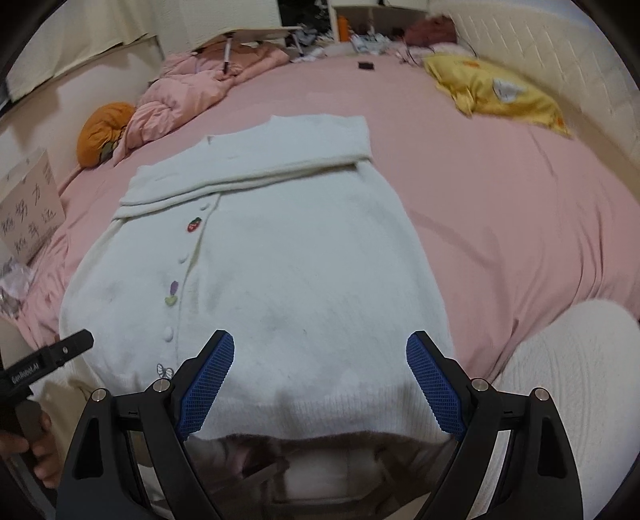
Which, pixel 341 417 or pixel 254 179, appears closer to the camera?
pixel 341 417

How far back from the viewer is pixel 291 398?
162 millimetres

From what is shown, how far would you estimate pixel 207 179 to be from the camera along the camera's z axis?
32.7 centimetres

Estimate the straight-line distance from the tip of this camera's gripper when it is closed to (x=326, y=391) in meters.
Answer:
0.062

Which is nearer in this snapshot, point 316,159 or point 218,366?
point 218,366

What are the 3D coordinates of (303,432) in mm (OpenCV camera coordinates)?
(-11, 122, 153)

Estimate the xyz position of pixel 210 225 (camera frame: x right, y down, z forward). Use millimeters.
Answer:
(-131, -52, 274)

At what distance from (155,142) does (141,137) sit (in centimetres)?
8.1

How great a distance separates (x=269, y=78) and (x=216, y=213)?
37.42 inches

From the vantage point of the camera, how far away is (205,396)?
0.075 metres

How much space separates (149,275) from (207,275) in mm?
92

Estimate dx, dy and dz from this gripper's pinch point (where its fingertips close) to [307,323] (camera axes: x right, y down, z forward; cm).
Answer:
(-1.0, 0.7, 6.4)

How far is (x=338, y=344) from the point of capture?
0.591ft

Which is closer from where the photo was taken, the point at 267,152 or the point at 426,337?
the point at 426,337

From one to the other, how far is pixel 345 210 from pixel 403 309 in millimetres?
127

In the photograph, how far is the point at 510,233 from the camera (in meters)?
0.216

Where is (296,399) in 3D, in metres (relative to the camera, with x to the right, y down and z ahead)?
(-0.016, 0.096, 0.161)

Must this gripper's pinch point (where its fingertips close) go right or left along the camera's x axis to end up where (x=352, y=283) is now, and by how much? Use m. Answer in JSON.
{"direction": "right", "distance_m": 0.027}

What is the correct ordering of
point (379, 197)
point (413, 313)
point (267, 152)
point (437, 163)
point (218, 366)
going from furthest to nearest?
1. point (267, 152)
2. point (437, 163)
3. point (379, 197)
4. point (413, 313)
5. point (218, 366)

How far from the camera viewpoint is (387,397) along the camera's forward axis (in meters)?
0.153

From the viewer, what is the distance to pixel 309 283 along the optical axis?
0.214 meters

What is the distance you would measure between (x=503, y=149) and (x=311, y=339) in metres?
0.468

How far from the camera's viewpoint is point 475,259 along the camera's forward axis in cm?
20.4

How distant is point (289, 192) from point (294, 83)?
0.693m

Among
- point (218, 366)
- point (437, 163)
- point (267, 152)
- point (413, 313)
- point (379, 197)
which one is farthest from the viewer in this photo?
point (267, 152)

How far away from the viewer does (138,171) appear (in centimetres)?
39.3

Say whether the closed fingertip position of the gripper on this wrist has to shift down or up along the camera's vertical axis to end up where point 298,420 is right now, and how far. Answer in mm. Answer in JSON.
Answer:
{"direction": "down", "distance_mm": 75}
